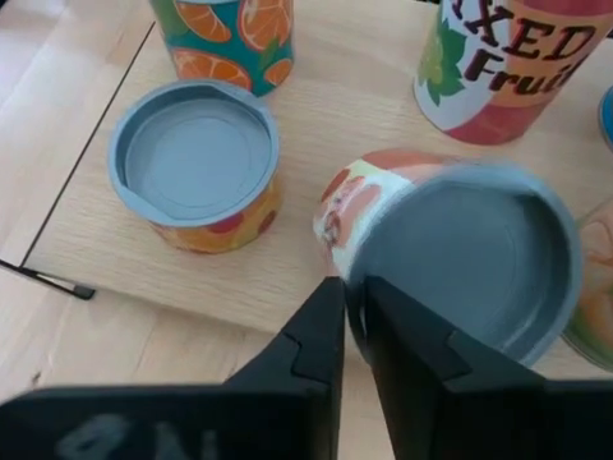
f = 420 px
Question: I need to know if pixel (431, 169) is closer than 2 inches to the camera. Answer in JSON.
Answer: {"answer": false}

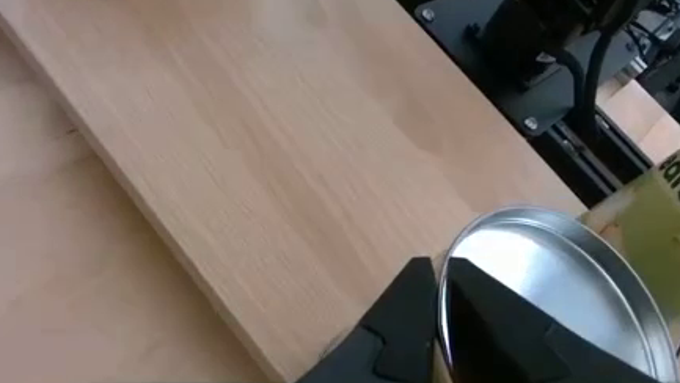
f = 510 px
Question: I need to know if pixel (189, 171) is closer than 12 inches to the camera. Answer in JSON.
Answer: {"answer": true}

